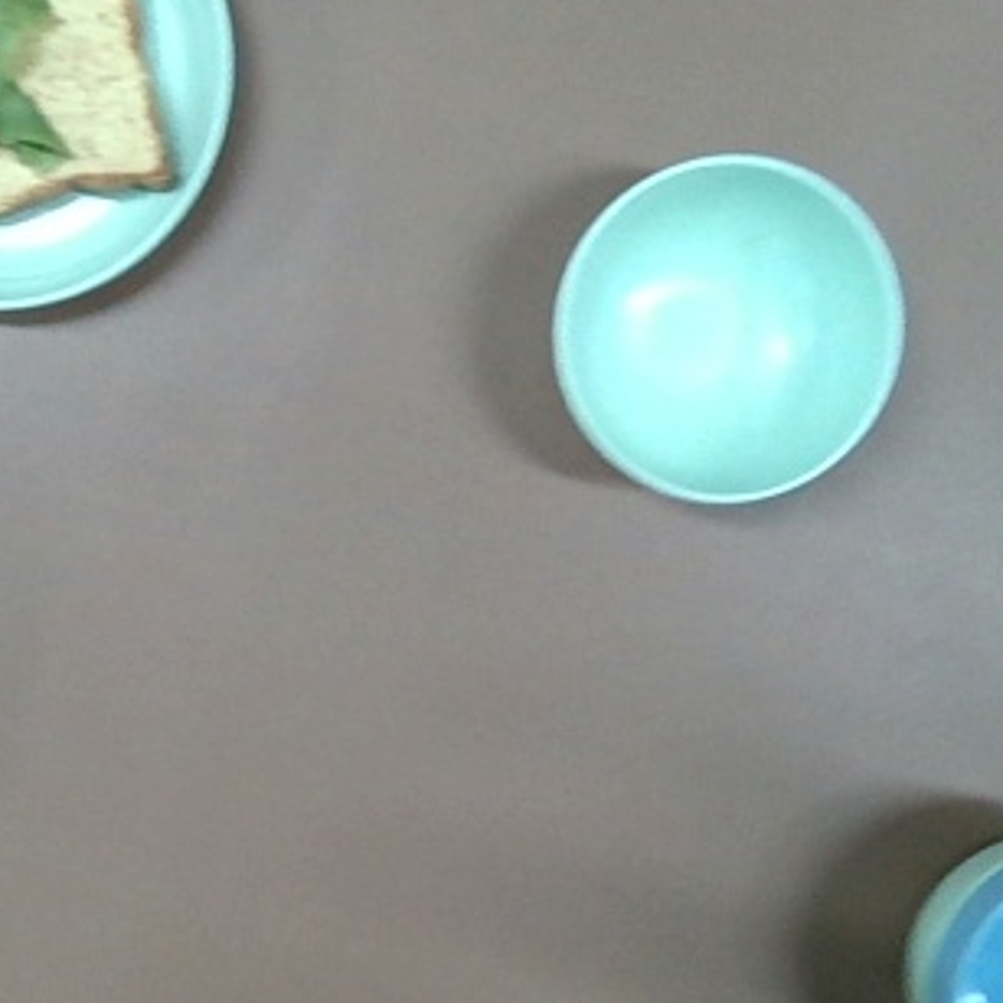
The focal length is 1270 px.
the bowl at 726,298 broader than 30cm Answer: no
